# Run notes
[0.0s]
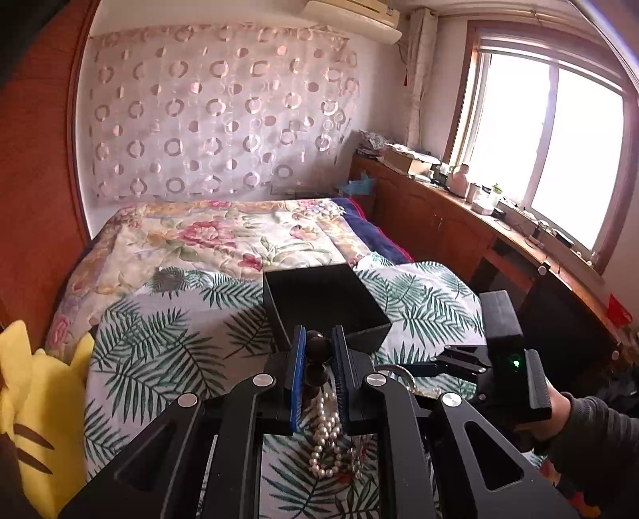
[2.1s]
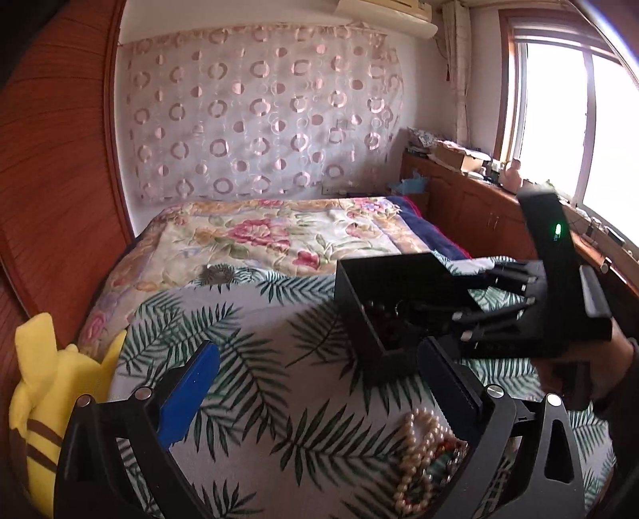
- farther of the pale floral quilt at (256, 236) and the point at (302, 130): The point at (302, 130)
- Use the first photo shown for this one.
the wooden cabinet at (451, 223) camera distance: 137 centimetres
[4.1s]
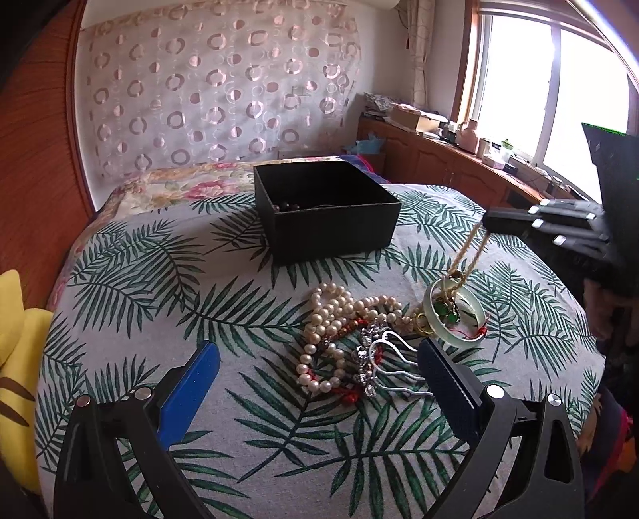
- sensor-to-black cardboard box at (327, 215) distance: 21 centimetres
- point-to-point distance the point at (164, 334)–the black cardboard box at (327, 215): 17 centimetres
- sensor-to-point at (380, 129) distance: 178 centimetres
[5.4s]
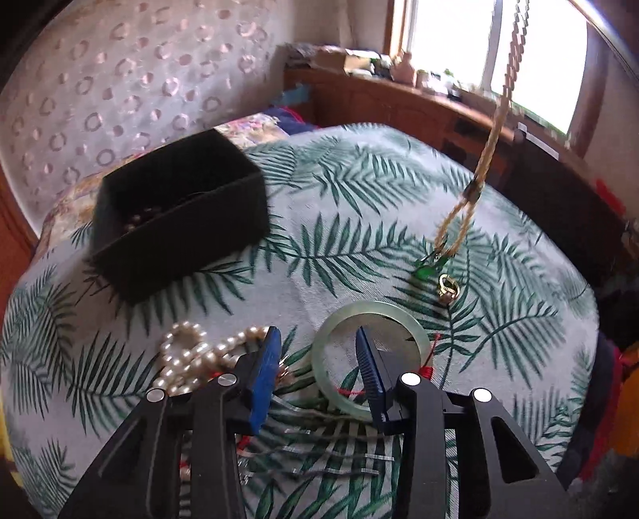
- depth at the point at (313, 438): 11 centimetres
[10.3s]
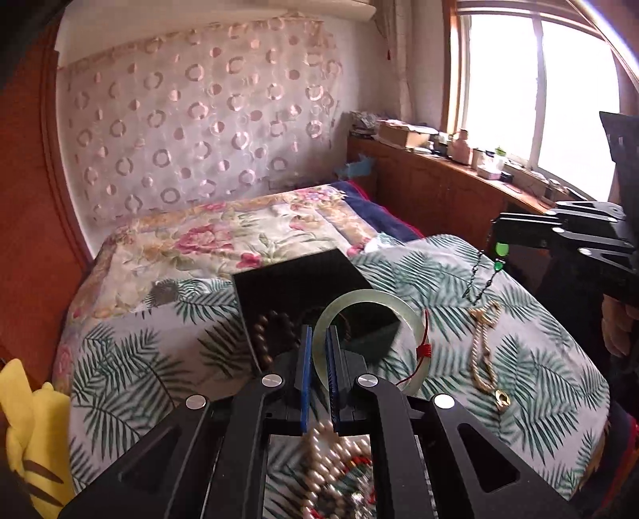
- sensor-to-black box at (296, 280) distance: 28 centimetres
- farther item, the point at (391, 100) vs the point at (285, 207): The point at (391, 100)
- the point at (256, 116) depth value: 161 centimetres
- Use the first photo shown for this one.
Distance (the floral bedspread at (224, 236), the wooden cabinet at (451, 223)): 132 centimetres
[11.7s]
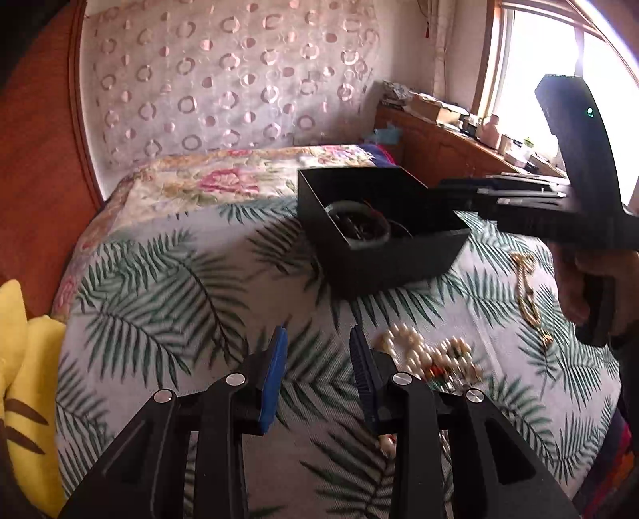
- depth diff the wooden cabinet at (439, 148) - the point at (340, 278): 121 centimetres
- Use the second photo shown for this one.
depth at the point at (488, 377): 20 centimetres
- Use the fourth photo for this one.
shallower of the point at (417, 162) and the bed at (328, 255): The bed at (328, 255)
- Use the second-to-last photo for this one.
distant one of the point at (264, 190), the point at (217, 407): The point at (264, 190)
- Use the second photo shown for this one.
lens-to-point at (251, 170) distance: 182 centimetres
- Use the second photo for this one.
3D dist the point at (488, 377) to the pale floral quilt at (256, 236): 97 centimetres
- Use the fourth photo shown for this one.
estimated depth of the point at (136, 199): 19 centimetres
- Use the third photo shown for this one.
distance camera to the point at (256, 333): 17 centimetres
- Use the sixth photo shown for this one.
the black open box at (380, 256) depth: 17 centimetres
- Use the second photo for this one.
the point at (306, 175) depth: 197 centimetres
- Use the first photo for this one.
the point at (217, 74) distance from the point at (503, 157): 225 centimetres
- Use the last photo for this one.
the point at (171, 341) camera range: 15 centimetres
